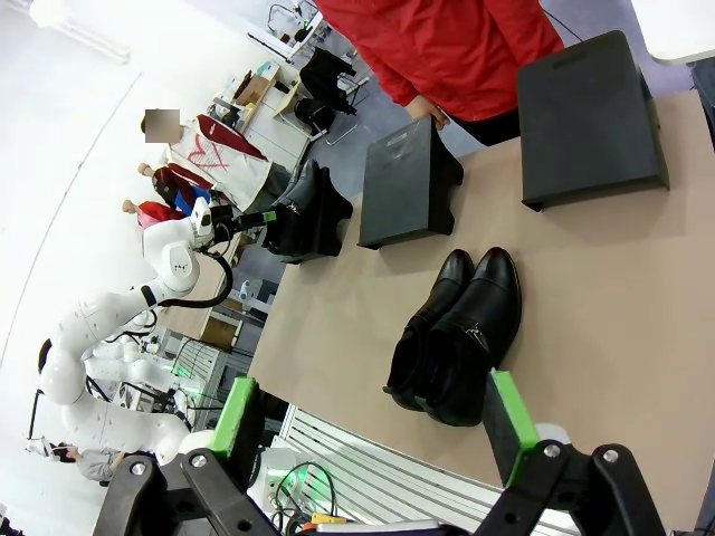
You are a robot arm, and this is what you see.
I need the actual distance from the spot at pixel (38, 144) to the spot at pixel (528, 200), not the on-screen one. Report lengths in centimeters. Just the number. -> 555.1
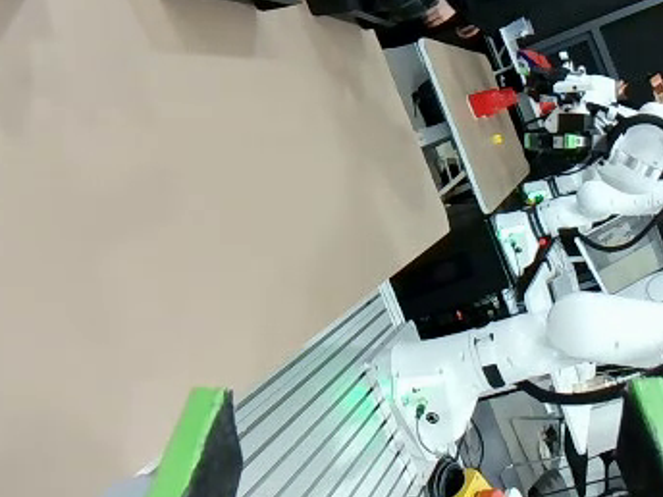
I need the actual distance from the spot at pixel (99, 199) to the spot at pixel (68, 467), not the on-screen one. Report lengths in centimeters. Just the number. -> 21.0
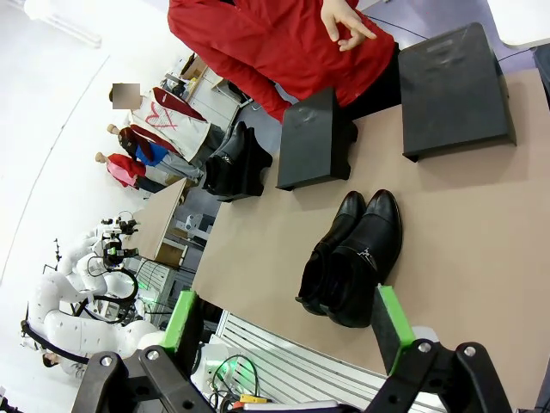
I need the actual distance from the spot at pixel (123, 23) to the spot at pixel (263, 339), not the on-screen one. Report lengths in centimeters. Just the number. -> 564.2
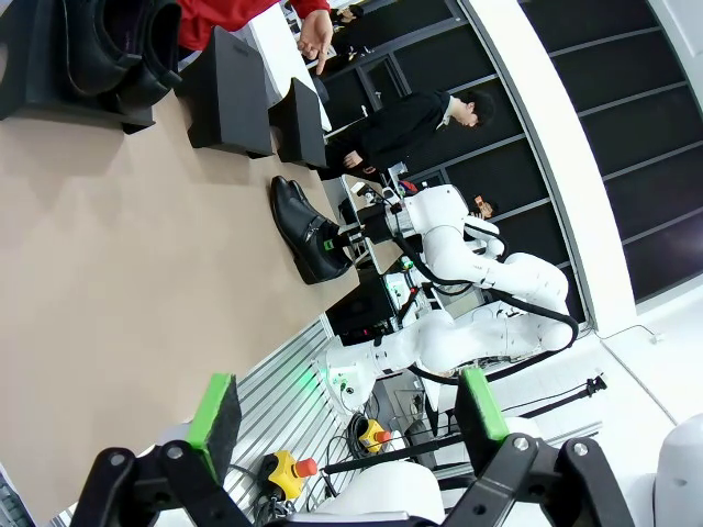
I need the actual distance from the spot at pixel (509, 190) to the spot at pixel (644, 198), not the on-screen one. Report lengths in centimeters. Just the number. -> 174.6
